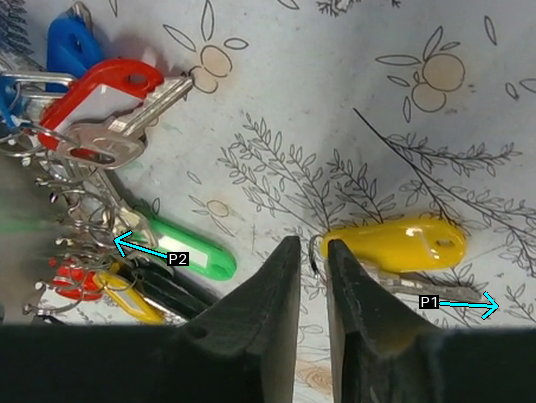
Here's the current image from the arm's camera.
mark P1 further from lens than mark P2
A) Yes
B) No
B
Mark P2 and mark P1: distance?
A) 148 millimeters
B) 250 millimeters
A
